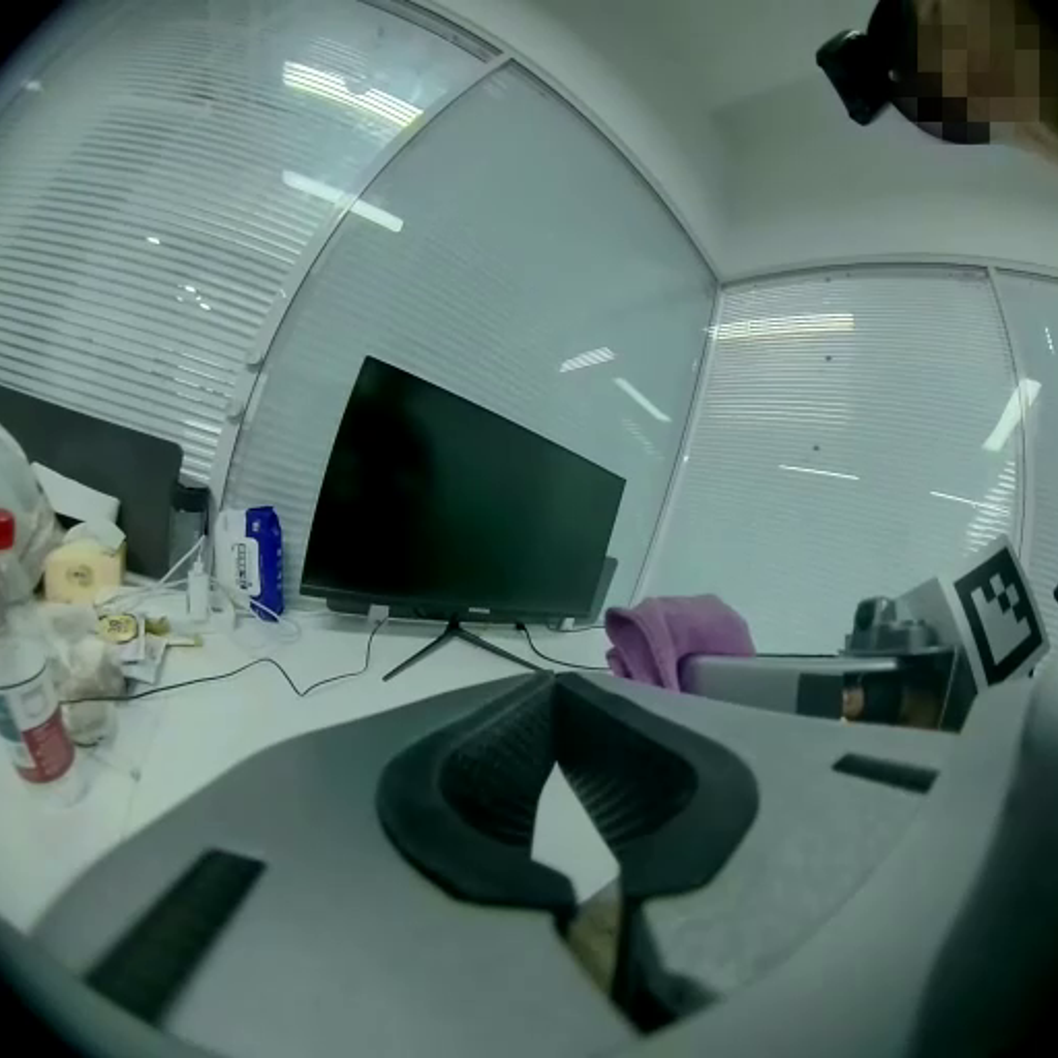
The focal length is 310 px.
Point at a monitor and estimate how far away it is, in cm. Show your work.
Location: (457, 515)
Endpoints: (439, 618), (501, 416)
Span in the image = sqrt((501 - 439)**2 + (618 - 416)**2) = 211 px
True span ~ 37.9 cm
Depth = focal length * true span / span in the image = 310 * 37.9 / 211 = 55.7 cm
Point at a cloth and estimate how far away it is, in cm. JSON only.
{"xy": [674, 631], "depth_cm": 15.8}
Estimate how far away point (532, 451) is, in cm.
58.7
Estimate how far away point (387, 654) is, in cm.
49.8
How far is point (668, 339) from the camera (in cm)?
102.8
